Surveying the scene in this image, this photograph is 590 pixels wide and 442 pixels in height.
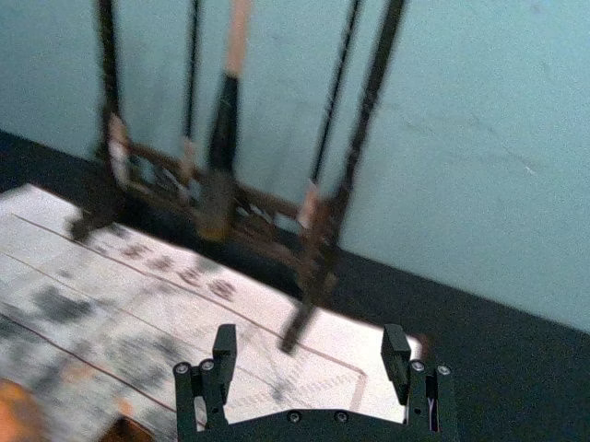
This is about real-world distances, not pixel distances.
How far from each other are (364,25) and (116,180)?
292 millimetres

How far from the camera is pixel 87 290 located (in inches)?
12.62

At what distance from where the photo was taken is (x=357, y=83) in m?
0.372

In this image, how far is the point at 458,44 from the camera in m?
0.327

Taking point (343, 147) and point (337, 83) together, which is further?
point (343, 147)

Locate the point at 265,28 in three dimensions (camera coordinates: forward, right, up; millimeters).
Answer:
(382, -29, 205)

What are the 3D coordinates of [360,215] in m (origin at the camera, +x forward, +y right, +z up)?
(0.426, 0.080, 0.006)

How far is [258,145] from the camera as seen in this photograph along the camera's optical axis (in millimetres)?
437

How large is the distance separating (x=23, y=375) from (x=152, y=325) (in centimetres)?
8.8

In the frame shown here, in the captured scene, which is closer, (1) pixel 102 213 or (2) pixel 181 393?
(2) pixel 181 393

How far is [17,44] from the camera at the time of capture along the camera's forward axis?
0.506m

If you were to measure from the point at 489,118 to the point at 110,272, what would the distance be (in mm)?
391

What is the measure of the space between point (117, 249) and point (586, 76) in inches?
18.20

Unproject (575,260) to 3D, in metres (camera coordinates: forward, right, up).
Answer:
(0.366, 0.288, -0.040)

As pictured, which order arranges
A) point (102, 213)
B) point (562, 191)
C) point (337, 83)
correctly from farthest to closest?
point (102, 213)
point (562, 191)
point (337, 83)

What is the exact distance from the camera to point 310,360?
29.7 centimetres

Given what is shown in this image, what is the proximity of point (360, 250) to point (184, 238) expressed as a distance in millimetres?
208

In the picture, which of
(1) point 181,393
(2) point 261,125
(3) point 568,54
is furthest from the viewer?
(2) point 261,125

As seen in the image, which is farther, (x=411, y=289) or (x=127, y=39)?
(x=127, y=39)

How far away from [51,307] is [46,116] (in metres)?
0.372

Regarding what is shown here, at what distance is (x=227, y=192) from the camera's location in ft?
0.985

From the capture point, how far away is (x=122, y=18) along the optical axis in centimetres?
43.5

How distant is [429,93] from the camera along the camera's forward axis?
0.352 meters
